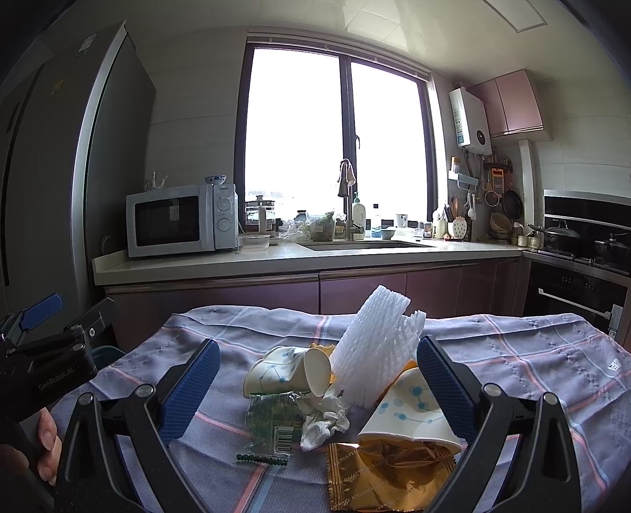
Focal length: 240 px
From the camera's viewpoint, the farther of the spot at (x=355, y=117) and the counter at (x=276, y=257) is the spot at (x=355, y=117).
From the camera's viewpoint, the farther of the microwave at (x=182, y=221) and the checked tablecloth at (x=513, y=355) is the microwave.
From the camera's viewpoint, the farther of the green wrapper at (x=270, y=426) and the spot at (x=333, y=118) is the spot at (x=333, y=118).
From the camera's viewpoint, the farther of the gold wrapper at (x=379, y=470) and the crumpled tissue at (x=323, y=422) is the crumpled tissue.
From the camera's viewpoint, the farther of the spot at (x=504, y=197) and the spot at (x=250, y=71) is the spot at (x=504, y=197).
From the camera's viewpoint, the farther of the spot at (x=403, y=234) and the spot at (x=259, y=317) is the spot at (x=403, y=234).
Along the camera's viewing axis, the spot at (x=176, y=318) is 41.6 centimetres out.
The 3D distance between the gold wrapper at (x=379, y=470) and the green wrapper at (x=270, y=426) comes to 10.2 centimetres.
